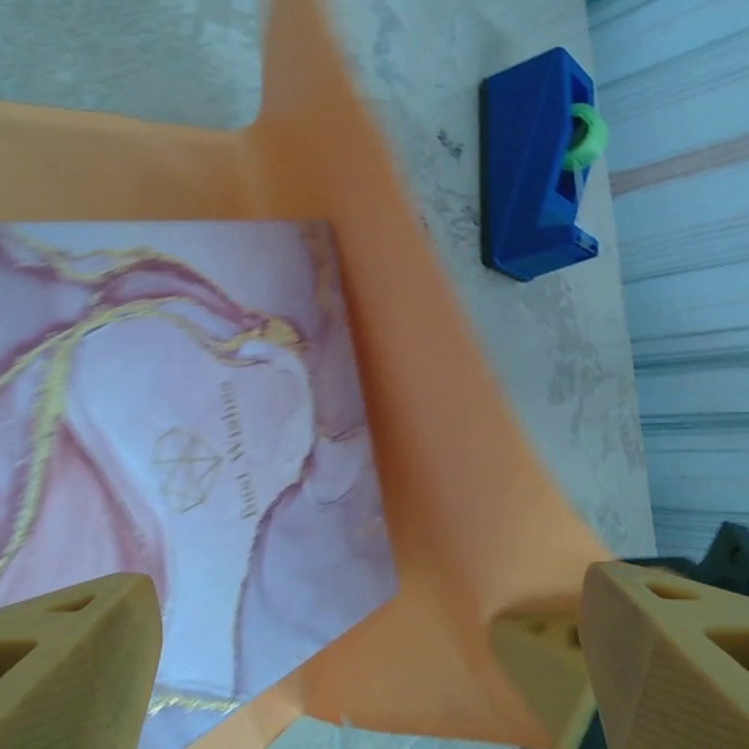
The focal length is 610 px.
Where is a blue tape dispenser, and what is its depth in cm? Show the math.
Pixel: (537, 163)
Opposite edges: (543, 52), (543, 273)
Apparent size = 273 - 52 = 221 px
Physical size: about 15.8 cm
Distance from the camera = focal length * physical size / apparent size = 610 * 15.8 / 221 = 43.6 cm
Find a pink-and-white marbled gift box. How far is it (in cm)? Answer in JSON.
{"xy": [130, 454], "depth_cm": 16.6}
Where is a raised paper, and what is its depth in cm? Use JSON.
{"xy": [404, 406], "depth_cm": 22.4}
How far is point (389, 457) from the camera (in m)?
0.236
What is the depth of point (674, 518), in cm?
72.8
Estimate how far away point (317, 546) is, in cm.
21.3
